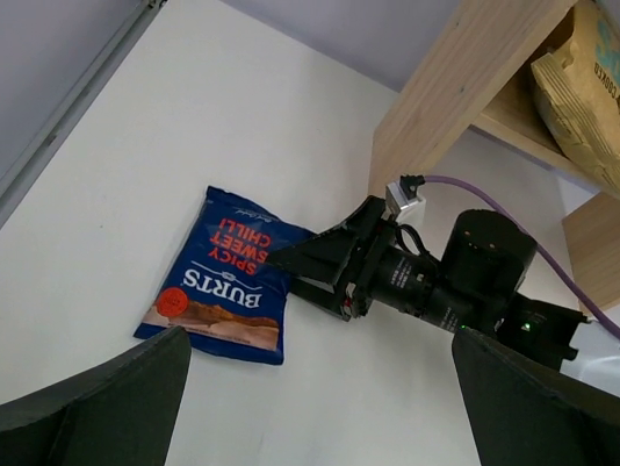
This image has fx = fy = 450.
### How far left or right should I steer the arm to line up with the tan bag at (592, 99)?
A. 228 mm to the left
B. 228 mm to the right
B.

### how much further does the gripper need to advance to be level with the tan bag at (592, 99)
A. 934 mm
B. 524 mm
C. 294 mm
C.

